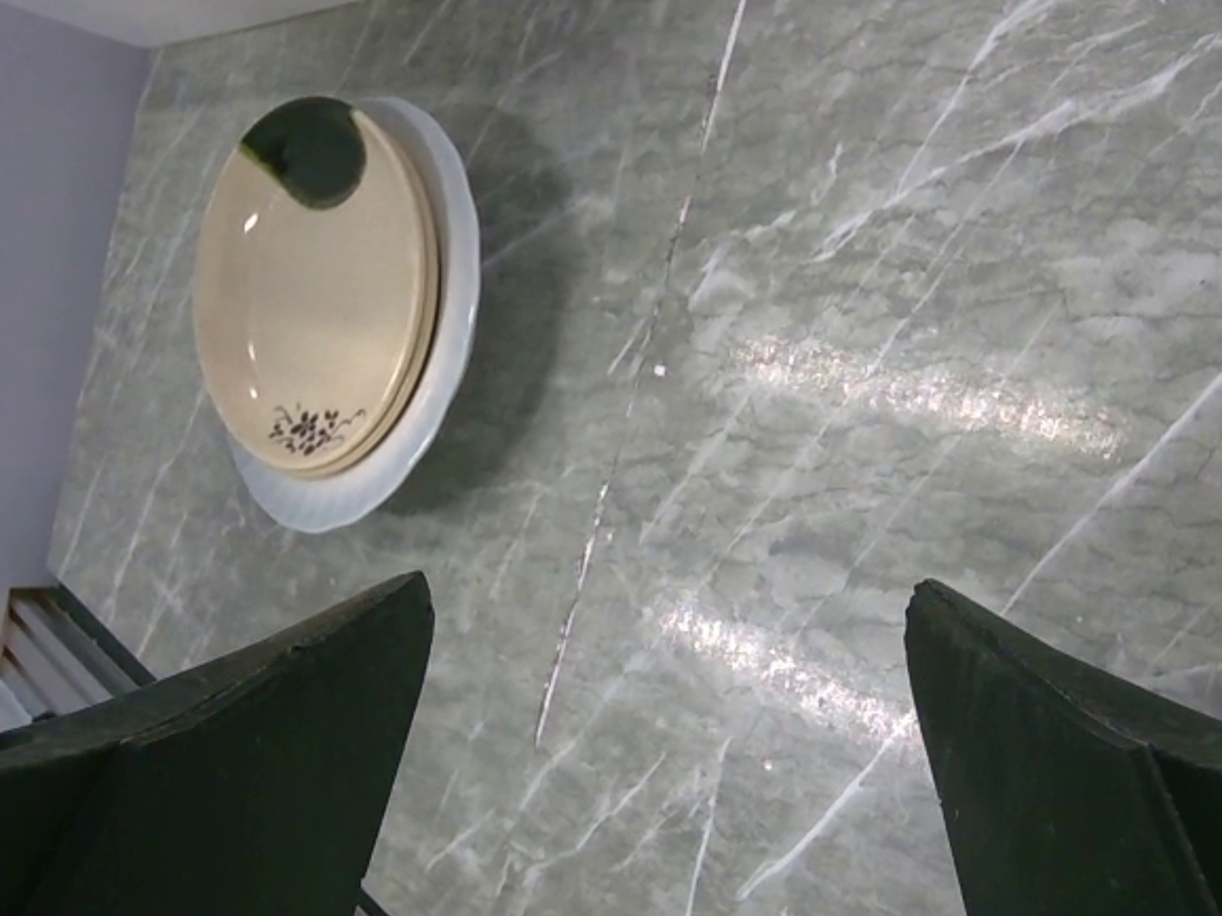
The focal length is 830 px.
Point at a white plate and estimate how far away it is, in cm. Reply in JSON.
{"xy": [307, 505], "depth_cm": 34.5}
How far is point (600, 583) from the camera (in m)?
0.300
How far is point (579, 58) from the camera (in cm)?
32.7
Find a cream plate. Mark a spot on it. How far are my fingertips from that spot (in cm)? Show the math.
Where the fingertips would meet: pixel (660, 599), depth ~ 14.9 cm
Cream plate: pixel (311, 311), depth ~ 35.8 cm
Ahead = object depth - fingertip depth = 35.8 - 14.9 = 20.9 cm
Right of the fingertips ~ -15.9 cm
Down from the fingertips ~ -9.8 cm
Distance = sqrt(ahead**2 + right**2 + down**2) = sqrt(20.9**2 + (-15.9)**2 + (-9.8)**2) = 28.0 cm
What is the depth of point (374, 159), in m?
0.325
